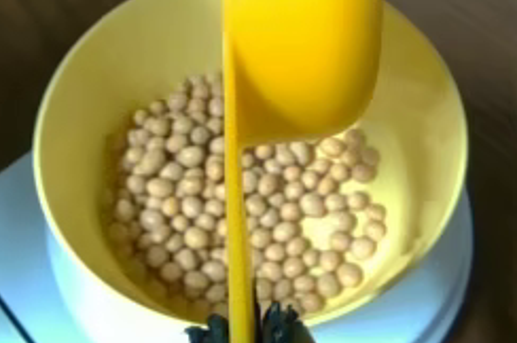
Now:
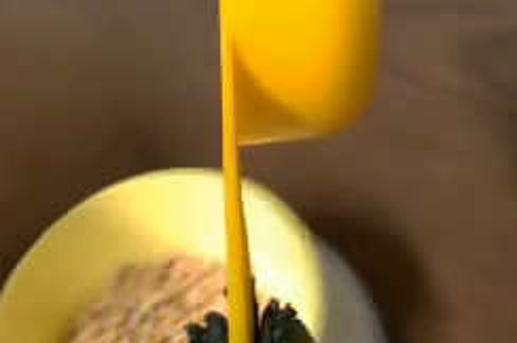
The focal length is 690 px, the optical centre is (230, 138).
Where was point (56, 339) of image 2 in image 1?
[111, 129]
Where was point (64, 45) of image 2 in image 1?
out of view
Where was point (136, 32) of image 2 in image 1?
out of view
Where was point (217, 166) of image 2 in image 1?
out of view
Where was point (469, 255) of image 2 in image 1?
out of view
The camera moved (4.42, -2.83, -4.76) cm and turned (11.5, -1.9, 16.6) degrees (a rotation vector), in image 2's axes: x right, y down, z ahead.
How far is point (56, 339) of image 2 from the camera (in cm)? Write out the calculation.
Same point in image 1: (111, 129)
Lens distortion: small
With the camera's turn undone = (111, 129) rotated by (-11.5, 1.9, -16.6) degrees = (154, 299)
Shift in x = 154 − 56 = 98 px
Pixels from centre = 154 − 230 = -76 px
Depth = (focal length × move right − pixels from centre × move ahead) / shift = (690 × 4.42 − (-76) × (-4.76)) / 98 = (3049.8 − 361.76) / 98 = 2688.04 / 98 = 27.4 cm
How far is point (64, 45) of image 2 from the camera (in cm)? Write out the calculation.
Same point in image 1: out of view, so can't triangulate
Depth by eye ≈ 48.9 cm
